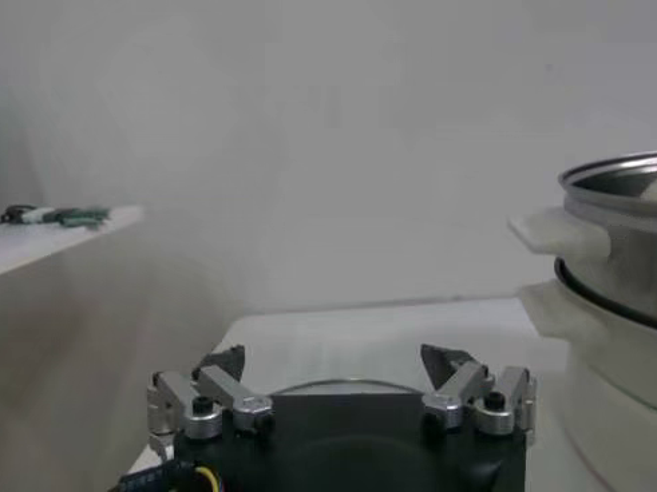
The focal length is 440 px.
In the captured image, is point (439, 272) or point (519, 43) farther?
point (439, 272)

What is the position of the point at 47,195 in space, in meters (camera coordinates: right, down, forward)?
(-0.477, -0.085, 0.723)

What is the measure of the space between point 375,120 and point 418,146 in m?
0.072

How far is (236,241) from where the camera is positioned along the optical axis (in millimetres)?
709

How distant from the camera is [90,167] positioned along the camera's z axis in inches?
27.68

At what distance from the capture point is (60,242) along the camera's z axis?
0.441m

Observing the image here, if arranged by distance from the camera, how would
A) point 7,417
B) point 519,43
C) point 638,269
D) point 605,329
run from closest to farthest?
point 638,269, point 605,329, point 519,43, point 7,417

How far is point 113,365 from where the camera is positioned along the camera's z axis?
2.608ft

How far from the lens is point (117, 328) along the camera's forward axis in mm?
774

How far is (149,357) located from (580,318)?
70.9 cm

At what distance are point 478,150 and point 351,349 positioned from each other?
333 millimetres

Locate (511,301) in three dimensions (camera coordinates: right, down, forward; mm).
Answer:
(270, 82, 657)

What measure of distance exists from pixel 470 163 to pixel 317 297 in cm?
31.0

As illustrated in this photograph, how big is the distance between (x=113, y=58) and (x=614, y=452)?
762mm

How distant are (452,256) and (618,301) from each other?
1.324 feet

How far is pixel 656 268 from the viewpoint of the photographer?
24.7cm

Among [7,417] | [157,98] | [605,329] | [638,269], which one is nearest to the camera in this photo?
[638,269]

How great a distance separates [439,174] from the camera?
0.649m

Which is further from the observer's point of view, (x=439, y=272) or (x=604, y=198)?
(x=439, y=272)

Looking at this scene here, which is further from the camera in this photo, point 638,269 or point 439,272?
point 439,272

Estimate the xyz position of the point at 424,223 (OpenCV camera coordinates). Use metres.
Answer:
(0.145, -0.033, 0.670)

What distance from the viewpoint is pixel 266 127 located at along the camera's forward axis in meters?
0.658

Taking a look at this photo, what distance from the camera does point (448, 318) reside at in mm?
626
